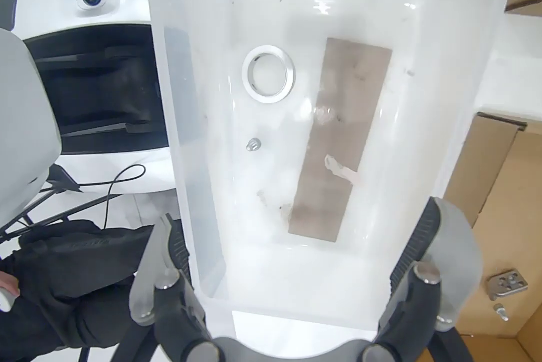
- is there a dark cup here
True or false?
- false
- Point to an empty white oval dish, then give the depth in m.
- not in view
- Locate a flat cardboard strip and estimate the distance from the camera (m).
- column 355, row 77, 0.223 m
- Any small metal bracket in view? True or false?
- true
